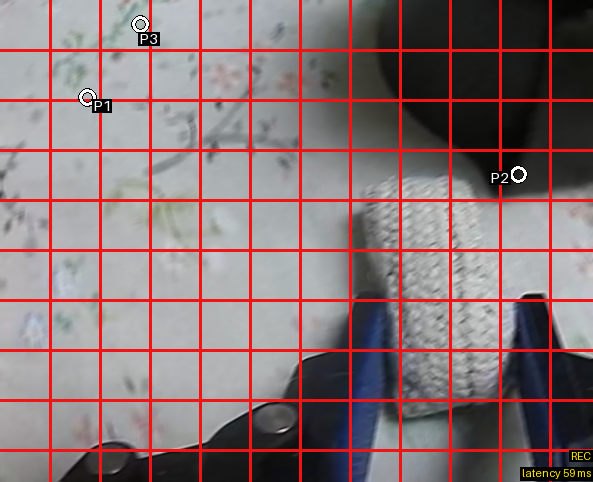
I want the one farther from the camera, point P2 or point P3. point P3
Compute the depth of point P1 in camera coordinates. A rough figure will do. about 170 mm
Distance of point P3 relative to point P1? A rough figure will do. about 33 mm
